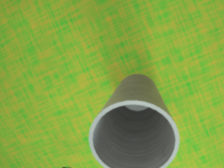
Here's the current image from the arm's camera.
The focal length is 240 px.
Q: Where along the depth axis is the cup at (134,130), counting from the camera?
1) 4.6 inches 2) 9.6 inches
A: 2) 9.6 inches
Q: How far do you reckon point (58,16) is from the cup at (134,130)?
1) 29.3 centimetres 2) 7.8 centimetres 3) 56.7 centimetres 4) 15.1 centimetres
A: 4) 15.1 centimetres
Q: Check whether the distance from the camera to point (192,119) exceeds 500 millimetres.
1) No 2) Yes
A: 1) No
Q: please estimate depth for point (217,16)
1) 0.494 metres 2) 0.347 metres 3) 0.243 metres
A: 3) 0.243 metres
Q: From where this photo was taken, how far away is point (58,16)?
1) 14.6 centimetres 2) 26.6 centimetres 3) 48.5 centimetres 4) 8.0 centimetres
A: 2) 26.6 centimetres
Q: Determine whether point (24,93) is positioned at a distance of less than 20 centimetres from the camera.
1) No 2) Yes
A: 1) No
